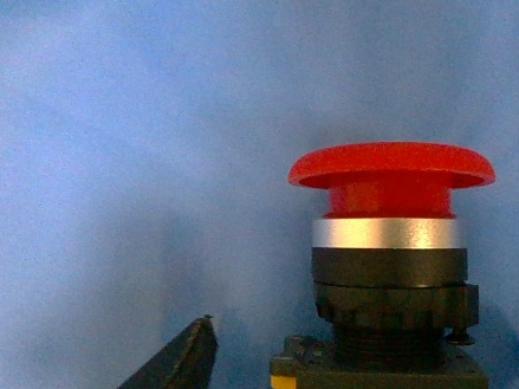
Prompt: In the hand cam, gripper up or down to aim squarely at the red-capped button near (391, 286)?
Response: Shift up.

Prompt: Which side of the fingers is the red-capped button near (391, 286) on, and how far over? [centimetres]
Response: From here, 0.5 cm to the right.

